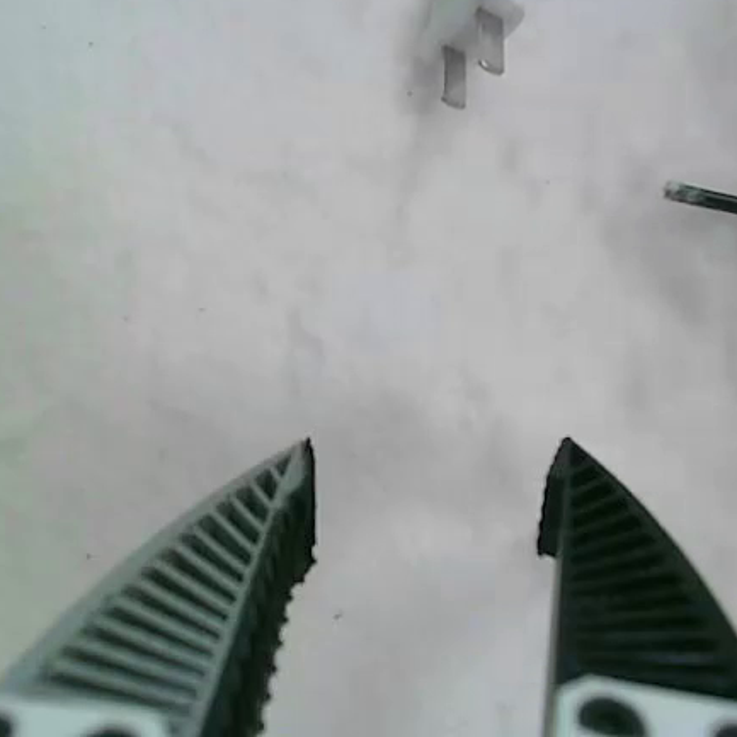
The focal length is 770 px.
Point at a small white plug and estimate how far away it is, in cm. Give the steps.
Location: (470, 24)
Edge pixels: (425, 5), (518, 25)
Size in pixels = sqrt((518 - 425)^2 + (25 - 5)^2) = 95 px
Real size ≈ 2.1 cm
Depth = focal length * real size / size in pixels = 770 * 2.1 / 95 = 17.0 cm
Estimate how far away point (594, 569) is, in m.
0.100
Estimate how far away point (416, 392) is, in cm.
16.2
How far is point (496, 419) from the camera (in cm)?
15.8
